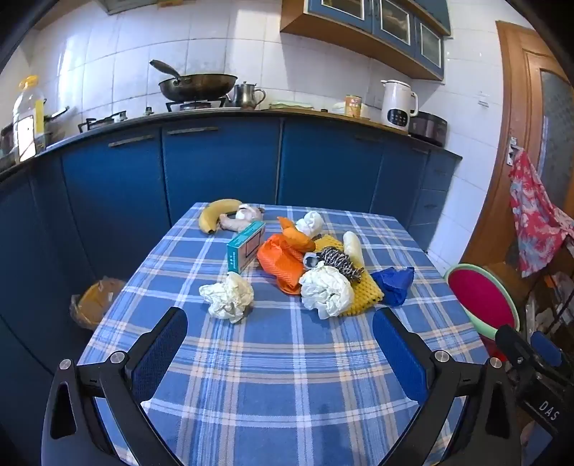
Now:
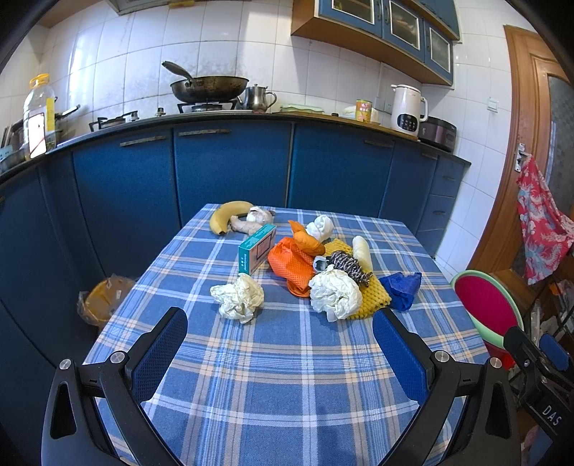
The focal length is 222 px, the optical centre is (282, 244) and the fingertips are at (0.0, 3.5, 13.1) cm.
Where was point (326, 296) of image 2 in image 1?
[317, 293]
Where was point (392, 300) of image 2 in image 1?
[384, 295]
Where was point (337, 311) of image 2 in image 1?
[329, 308]
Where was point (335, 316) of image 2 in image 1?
[327, 313]
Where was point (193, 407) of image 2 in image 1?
[185, 409]
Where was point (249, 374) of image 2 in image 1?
[241, 375]
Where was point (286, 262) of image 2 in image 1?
[276, 260]
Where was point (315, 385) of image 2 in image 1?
[308, 384]
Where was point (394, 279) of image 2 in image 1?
[386, 274]
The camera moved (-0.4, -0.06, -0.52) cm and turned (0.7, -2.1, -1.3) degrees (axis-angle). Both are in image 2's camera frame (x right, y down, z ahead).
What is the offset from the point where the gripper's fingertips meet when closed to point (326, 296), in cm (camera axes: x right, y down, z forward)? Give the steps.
In image 1: (317, 293)
Lens distortion: small
Without the rotation = (317, 293) rotated by (-0.7, 2.1, 1.3) degrees = (324, 297)
Disparity in x = 324 - 326 = -2 px, too small to triangulate
Depth ≈ 25.6 cm
Right of the camera ≈ 5.3 cm
Down from the camera ≈ 6.2 cm
From the fingertips = (right, down, depth) - fingertips = (5.3, 6.2, 25.6) - (0.0, 3.5, 13.1) = (5.3, 2.7, 12.5) cm
If I closed now, would that point be between the fingertips? no
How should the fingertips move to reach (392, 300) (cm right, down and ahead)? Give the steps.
In image 1: (384, 295)
Lens distortion: too large to triangulate
Depth ≈ 28.3 cm
Right of the camera ≈ 15.8 cm
Down from the camera ≈ 8.0 cm
From the fingertips = (right, down, depth) - fingertips = (15.8, 8.0, 28.3) - (0.0, 3.5, 13.1) = (15.8, 4.5, 15.2) cm
If I closed now, would that point be between the fingertips? no
